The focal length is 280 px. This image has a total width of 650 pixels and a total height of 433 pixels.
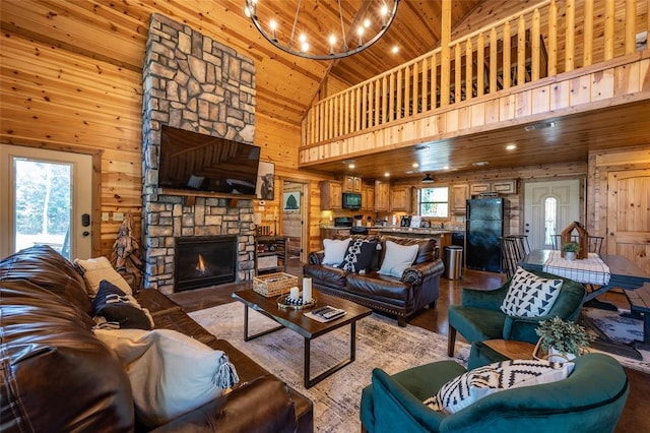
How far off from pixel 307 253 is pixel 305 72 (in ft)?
13.5

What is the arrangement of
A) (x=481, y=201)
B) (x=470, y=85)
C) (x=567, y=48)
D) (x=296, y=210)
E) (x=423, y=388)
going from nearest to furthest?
(x=423, y=388) → (x=567, y=48) → (x=470, y=85) → (x=481, y=201) → (x=296, y=210)

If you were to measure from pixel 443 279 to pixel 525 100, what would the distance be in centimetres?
337

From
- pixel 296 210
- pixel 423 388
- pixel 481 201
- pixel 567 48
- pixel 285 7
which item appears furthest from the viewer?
pixel 296 210

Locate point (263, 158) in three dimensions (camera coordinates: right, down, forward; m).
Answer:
(-1.33, -1.27, 6.00)

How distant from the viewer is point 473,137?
13.3 feet

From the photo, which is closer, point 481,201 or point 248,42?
point 248,42

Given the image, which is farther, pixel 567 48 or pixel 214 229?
pixel 214 229

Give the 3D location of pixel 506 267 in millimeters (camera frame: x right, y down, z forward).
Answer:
(3154, 892, 4820)

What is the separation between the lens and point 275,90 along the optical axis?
18.9 ft

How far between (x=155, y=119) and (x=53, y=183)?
1561 mm

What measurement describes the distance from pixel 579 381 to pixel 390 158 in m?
5.09

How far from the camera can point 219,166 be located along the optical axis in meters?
4.54

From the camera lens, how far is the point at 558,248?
589 centimetres

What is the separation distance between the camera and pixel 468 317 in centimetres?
218

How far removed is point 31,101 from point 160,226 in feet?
7.06

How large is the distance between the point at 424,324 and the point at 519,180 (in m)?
5.23

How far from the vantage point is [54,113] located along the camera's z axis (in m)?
3.68

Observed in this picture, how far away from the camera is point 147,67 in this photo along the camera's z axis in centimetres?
413

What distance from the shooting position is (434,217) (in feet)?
26.1

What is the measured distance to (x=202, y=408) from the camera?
2.88 ft

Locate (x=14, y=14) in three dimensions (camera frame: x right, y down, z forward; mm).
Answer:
(-3701, -2405, 3305)

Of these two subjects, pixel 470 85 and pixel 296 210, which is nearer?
pixel 470 85
